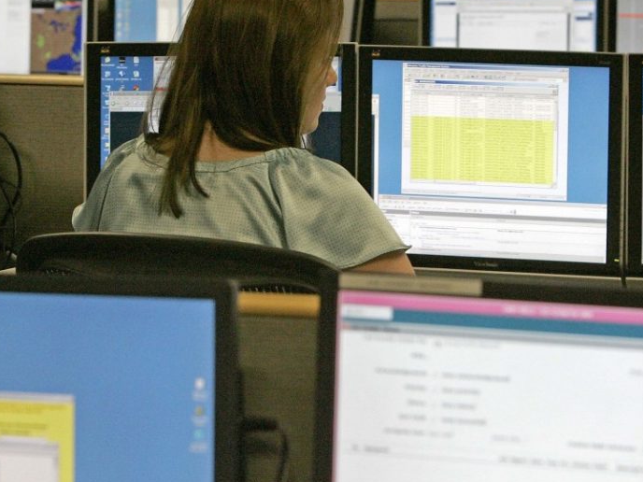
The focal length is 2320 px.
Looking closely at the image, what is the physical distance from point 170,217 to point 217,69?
30 centimetres

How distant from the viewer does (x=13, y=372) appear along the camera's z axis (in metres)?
1.82

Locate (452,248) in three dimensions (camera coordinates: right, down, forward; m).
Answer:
(0.23, 0.01, 4.10)

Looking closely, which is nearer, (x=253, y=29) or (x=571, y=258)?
(x=253, y=29)

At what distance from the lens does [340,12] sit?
3.46 meters

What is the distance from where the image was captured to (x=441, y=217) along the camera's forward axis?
4.08 m

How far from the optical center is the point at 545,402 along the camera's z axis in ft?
5.70

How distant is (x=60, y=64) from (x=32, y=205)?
2.52 metres

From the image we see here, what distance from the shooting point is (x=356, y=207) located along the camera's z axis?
3092 mm

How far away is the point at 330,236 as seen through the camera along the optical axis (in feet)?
10.2

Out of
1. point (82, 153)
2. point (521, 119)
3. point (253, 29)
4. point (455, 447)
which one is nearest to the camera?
point (455, 447)

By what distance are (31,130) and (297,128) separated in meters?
1.84

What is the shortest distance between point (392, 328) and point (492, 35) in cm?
560

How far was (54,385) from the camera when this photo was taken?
71.1 inches

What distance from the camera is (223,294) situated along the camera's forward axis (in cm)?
173

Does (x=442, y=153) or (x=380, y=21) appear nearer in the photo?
(x=442, y=153)

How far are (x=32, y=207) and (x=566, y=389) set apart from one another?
3.55 meters

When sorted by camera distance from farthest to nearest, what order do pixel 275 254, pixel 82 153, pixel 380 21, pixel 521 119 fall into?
pixel 380 21
pixel 82 153
pixel 521 119
pixel 275 254

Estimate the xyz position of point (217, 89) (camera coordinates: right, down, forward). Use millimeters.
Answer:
(-147, -214, 3267)

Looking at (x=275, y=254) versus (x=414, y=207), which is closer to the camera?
(x=275, y=254)

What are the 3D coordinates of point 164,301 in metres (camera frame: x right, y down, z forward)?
(-0.12, 0.05, 1.76)

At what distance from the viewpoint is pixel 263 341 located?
1.99 m

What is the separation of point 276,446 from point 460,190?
2.09 metres
